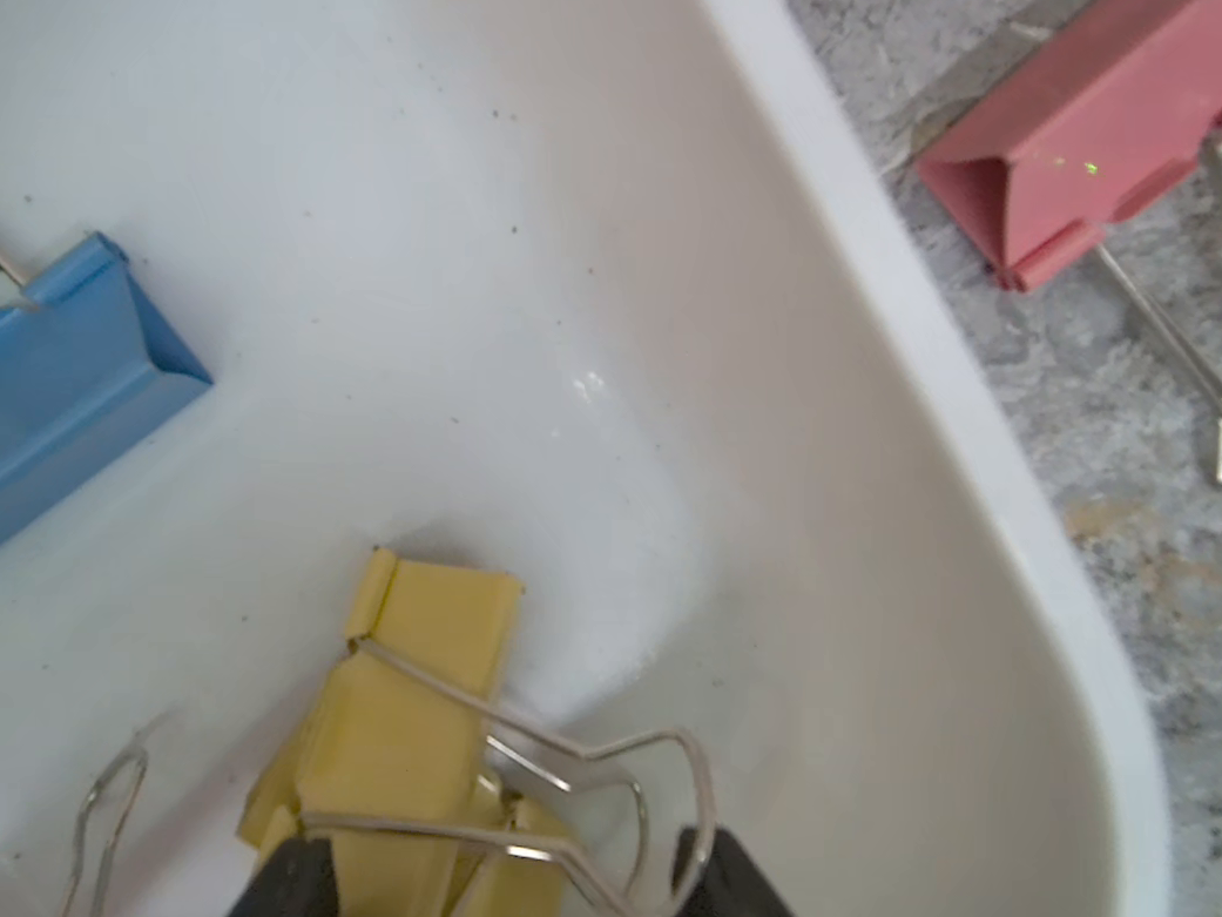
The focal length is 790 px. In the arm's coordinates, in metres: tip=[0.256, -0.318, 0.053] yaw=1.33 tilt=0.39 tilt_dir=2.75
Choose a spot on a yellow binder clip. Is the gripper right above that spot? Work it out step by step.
Yellow binder clip: at (433, 669)
Spot straight below the gripper: (491, 732)
Error right in the image ~ -0.009 m
Error up in the image ~ 0.016 m
Image right, in the arm's axes = (cos(yaw), sin(yaw)) = (cos(1.33), sin(1.33)) = (0.238, 0.971)
Image up, in the arm's axes = (-sin(yaw), cos(yaw)) = (-0.971, 0.238)
Move = error right * image right + error up * image up = -0.009 * (0.238, 0.971) + 0.016 * (-0.971, 0.238) = (-0.018, -0.005) m
Target = tip + move = (0.256, -0.318) + (-0.018, -0.005) = (0.238, -0.323) m
Length of the move = sqrt((-0.018)**2 + (-0.005)**2) = 0.019 m
Lined up (within 0.02 m)? 0.019 < 0.02, so yes
